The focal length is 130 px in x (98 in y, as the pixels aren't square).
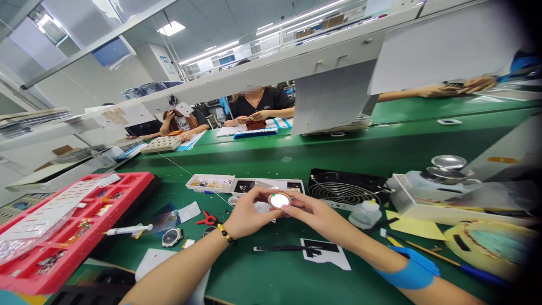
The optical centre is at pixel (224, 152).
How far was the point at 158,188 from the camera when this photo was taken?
22.22 inches

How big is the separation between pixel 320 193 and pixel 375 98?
621 millimetres

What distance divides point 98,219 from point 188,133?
837 millimetres

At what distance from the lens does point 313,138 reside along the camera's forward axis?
26.00 inches

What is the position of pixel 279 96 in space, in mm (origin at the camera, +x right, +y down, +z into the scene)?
(368, -499, 888)

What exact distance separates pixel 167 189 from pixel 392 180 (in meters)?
0.684

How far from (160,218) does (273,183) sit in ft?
1.281

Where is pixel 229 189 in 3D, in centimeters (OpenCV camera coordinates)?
(1.6, 15.9, 42.4)

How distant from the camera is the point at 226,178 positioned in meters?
0.490

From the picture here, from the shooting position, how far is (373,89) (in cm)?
21.2

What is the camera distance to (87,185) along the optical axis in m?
0.492

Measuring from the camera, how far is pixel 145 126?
1.463 metres

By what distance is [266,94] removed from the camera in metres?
0.931

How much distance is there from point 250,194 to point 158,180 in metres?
0.503

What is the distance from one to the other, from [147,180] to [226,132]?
65.7cm

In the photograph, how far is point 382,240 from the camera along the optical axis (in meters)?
0.250

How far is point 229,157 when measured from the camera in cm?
117.3

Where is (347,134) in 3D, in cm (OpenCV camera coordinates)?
(55.8, -10.4, 59.8)
